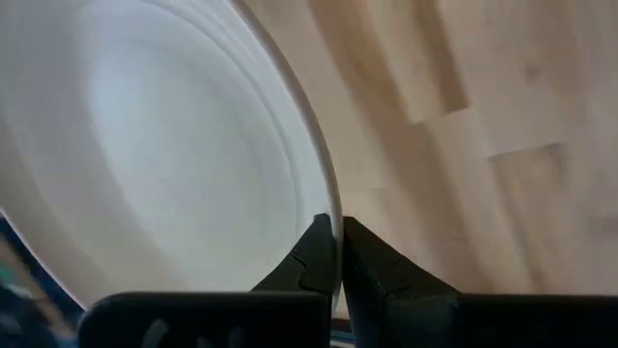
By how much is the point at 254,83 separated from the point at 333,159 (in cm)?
20.1

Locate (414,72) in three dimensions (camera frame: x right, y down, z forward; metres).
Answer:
(0.077, -0.077, 0.230)

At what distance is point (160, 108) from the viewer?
13.9 centimetres

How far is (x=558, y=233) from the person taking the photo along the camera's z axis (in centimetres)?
22.7

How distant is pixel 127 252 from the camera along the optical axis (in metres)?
0.178

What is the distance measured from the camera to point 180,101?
133 mm

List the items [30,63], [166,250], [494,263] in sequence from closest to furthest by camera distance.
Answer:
[30,63] → [166,250] → [494,263]

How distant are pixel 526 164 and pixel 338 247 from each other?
0.644ft

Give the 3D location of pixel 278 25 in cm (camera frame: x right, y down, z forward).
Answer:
(-2.8, -13.1, 27.1)

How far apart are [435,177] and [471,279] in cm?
10.6

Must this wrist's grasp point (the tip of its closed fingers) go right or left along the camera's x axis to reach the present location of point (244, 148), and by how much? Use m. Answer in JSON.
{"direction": "left", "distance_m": 0.037}

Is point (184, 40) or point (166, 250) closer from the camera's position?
point (184, 40)

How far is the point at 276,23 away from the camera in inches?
10.70

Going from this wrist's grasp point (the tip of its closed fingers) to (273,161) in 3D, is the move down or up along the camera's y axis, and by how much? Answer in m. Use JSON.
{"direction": "up", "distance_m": 0.025}

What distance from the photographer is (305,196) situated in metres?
0.117

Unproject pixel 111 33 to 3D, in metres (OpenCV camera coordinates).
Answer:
(-0.081, -0.058, 0.126)

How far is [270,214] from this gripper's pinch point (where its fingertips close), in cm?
3.6

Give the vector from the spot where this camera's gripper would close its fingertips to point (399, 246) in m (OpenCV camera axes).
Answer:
(0.078, 0.050, 0.200)

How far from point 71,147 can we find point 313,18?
0.192 m

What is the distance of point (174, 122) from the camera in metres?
0.139

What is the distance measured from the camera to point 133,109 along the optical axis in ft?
0.474

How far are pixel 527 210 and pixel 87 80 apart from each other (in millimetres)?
288

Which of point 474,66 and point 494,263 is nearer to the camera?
point 474,66

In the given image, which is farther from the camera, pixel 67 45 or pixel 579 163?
pixel 579 163

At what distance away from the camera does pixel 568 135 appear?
0.651 feet

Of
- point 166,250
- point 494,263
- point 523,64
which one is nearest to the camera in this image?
point 166,250

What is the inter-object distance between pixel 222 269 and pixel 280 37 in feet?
0.680
